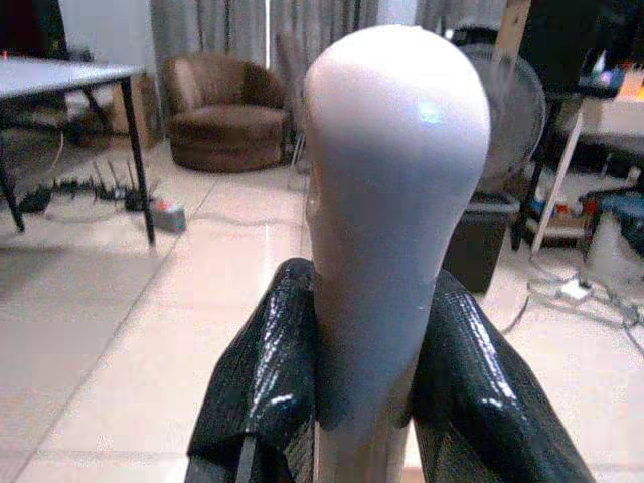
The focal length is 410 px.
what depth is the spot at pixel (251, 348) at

I'd estimate 60 mm.

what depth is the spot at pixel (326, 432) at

I'd estimate 77 mm.

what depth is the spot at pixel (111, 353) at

I'd estimate 1032 mm.

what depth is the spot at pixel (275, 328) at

I'd estimate 62 mm.

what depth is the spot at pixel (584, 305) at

I'd estimate 1310 mm.

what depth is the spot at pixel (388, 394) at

I'd estimate 69 mm.

